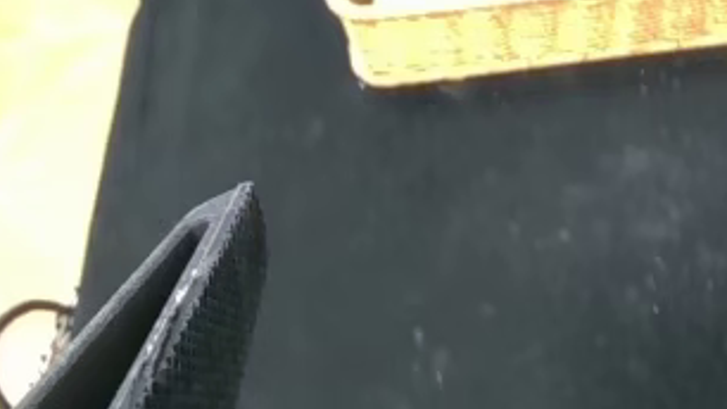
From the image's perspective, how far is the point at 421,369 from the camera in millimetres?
425

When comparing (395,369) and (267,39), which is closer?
(395,369)

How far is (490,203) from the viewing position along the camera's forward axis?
47.0 cm

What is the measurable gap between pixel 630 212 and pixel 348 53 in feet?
0.780

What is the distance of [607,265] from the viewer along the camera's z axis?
429mm

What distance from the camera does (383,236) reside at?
47.6 centimetres

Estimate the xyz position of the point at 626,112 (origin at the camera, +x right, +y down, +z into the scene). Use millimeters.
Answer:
(171, -60, 481)

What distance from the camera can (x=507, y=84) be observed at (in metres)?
0.517

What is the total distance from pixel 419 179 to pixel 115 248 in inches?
7.88

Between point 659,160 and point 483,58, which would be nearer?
point 659,160

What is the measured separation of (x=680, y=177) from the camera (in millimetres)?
446

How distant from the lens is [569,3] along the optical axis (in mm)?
469

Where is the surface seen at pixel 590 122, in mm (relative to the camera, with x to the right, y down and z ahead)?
(148, -53, 483)

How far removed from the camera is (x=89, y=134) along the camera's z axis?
1.734 m

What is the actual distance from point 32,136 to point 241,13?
4.248ft

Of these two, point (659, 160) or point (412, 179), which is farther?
point (412, 179)

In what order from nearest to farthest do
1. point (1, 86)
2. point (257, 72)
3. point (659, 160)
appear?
point (659, 160)
point (257, 72)
point (1, 86)

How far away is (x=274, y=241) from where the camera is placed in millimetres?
495

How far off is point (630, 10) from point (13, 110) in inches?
64.09

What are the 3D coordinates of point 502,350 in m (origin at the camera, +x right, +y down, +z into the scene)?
(0.078, 0.081, 0.419)

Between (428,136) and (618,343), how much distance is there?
0.187 m

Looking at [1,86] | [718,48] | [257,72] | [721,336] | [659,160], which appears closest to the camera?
[721,336]

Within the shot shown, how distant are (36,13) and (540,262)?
5.933 feet
